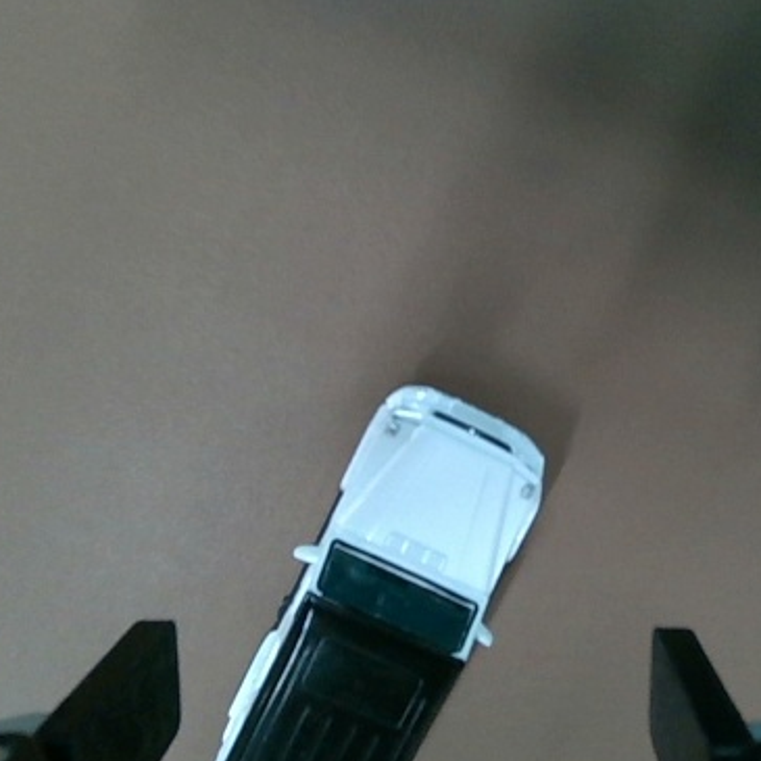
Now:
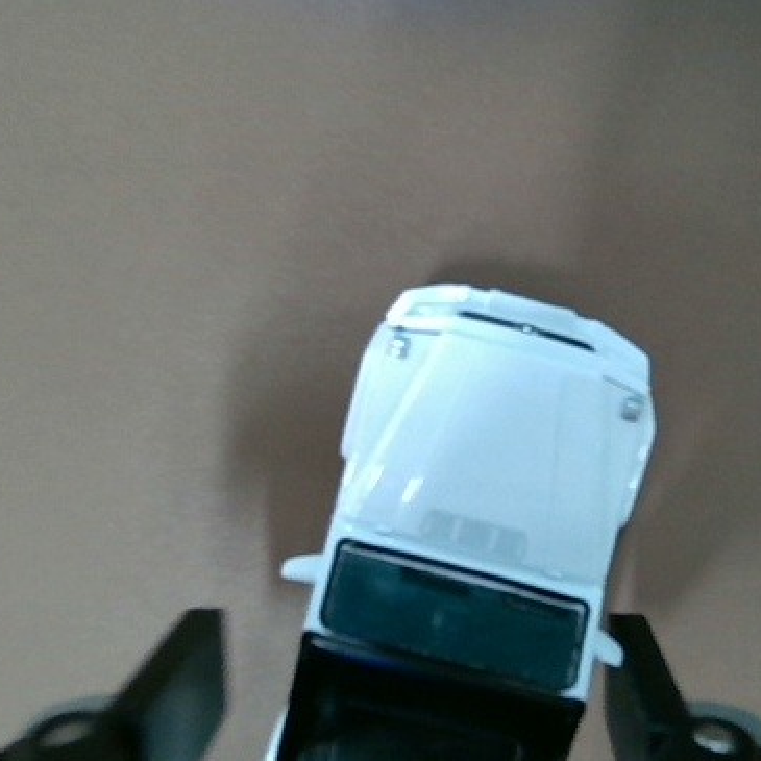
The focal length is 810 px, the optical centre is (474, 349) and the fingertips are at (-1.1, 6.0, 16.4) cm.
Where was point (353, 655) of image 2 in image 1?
[333, 611]
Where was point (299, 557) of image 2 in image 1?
[304, 545]
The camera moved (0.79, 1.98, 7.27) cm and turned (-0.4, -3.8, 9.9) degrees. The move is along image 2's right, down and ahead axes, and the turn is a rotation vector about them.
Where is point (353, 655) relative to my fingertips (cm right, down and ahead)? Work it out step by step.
Same point in image 1: (333, 611)
Lens distortion: small
With the camera's turn undone = (333, 611) rotated by (0.4, 3.8, -9.9) degrees = (434, 618)
Parallax in x = 434 - 353 = 81 px
Pixels from centre = 434 - 474 = -40 px
Depth = (focal length × move right - pixels from centre × move ahead) / parallax = (810 × 0.79 - (-40) × 7.27) / 81 = (639.9 - (-290.8)) / 81 = 930.7 / 81 = 11.5 cm
Right of the camera = (x - centre x) × depth / focal length = (353 - 474) × 11.5 / 810 = -1.7 cm
Down from the camera = (y - centre y) × depth / focal length = (655 - 349) × 11.5 / 810 = 4.3 cm
From the fingertips = (right, down, depth) - fingertips = (-1.7, 4.3, 11.5) - (-1.1, 6.0, 16.4) = (-0.6, -1.7, -4.9) cm
Would closing now pinch that exact spot? no
